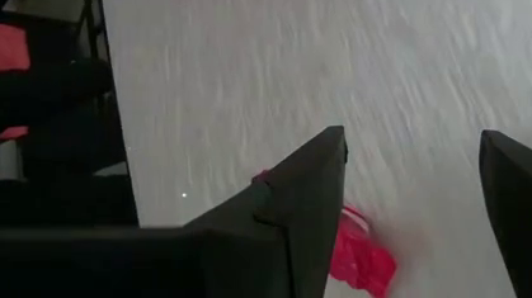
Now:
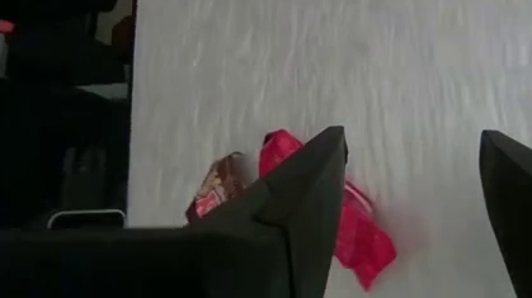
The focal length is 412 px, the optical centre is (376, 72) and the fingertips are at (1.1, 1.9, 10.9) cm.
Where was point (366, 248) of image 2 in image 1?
[369, 267]
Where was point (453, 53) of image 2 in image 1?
[406, 52]
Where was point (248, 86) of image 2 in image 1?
[230, 136]
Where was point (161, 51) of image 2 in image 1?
[146, 121]
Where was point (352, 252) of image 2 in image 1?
[357, 274]
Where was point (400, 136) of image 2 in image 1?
[378, 149]
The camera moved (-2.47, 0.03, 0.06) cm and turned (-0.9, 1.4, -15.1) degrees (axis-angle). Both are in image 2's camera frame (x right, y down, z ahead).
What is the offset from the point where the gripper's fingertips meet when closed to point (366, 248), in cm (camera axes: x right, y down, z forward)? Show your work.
In image 1: (369, 267)
Lens distortion: small
Without the rotation = (369, 267) rotated by (0.9, -1.4, 15.1) degrees = (310, 250)
Disparity in x = 310 - 366 = -56 px
Pixels from centre = 310 - 376 = -66 px
Depth = (focal length × move right - pixels from centre × move ahead) / disparity = (412 × (-2.47) - (-66) × 0.06) / (-56) = (-1017.64 - (-3.96)) / (-56) = -1013.68 / (-56) = 18.1 cm
Right of the camera = (x - centre x) × depth / focal length = (366 - 376) × 18.1 / 412 = -0.4 cm
Down from the camera = (y - centre y) × depth / focal length = (248 - 72) × 18.1 / 412 = 7.7 cm
Offset = (right, down, depth) - fingertips = (-0.4, 7.7, 18.1) - (1.1, 1.9, 10.9) = (-1.5, 5.8, 7.2) cm
Between the fingers? no
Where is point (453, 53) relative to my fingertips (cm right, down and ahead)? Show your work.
In image 1: (406, 52)
Lens distortion: small
Without the rotation = (406, 52) rotated by (0.9, -1.4, 15.1) degrees = (401, 53)
Disparity in x = 401 - 453 = -52 px
Pixels from centre = 401 - 376 = 25 px
Depth = (focal length × move right - pixels from centre × move ahead) / disparity = (412 × (-2.47) - 25 × 0.06) / (-52) = (-1017.64 - 1.5) / (-52) = -1019.14 / (-52) = 19.6 cm
Right of the camera = (x - centre x) × depth / focal length = (453 - 376) × 19.6 / 412 = 3.7 cm
Down from the camera = (y - centre y) × depth / focal length = (53 - 72) × 19.6 / 412 = -0.9 cm
Offset = (right, down, depth) - fingertips = (3.7, -0.9, 19.6) - (1.1, 1.9, 10.9) = (2.6, -2.8, 8.7) cm
Between the fingers? no
